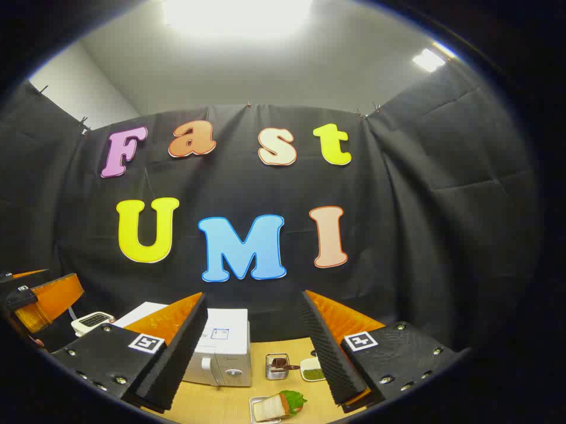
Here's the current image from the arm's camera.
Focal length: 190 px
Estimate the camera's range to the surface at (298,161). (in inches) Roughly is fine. 34
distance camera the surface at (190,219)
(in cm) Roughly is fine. 70
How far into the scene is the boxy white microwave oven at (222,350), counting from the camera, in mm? 316
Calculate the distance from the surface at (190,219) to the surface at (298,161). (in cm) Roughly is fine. 56
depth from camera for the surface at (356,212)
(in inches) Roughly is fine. 34
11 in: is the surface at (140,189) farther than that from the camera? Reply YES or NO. YES
